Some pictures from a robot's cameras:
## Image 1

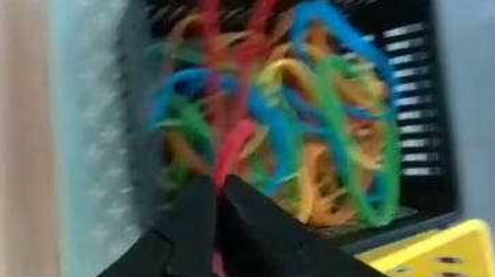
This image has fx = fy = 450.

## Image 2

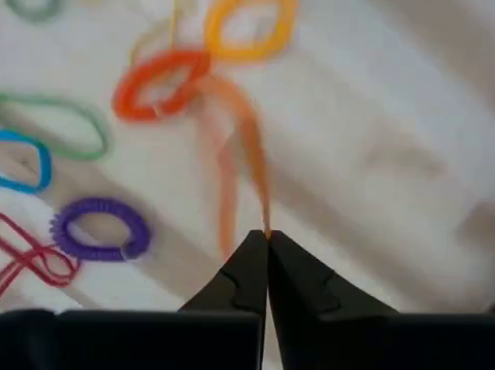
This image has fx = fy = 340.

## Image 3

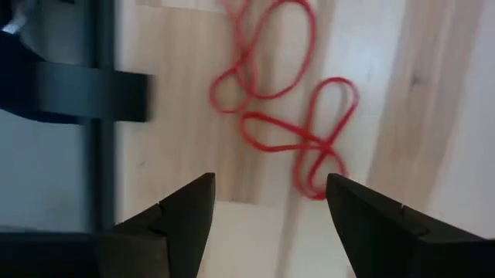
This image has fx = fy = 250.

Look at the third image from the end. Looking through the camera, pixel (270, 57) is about 19.1 cm away.
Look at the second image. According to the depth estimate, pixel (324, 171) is 21.7 cm from the camera.
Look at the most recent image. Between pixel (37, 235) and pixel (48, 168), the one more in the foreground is pixel (37, 235).
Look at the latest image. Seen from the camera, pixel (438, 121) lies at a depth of 13.5 cm.
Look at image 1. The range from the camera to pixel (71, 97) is 17.1 cm.
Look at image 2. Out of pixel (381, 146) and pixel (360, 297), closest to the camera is pixel (360, 297).
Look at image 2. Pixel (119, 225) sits 21.3 cm from the camera.
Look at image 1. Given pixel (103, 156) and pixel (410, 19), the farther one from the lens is pixel (410, 19).
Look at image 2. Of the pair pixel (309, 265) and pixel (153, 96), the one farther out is pixel (153, 96).
